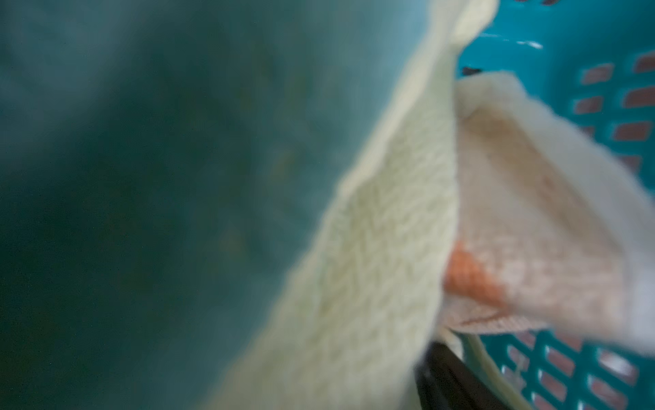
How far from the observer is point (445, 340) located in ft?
0.279

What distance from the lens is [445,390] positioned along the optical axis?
6.5 cm

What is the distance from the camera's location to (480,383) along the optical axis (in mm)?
62

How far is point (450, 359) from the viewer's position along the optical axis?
0.231ft

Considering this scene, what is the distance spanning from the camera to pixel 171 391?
0.211 ft

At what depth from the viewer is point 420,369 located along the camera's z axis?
0.230 ft

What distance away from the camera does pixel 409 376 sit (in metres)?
0.065

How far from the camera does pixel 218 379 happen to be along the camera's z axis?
0.066 meters

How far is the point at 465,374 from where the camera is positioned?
0.065 m
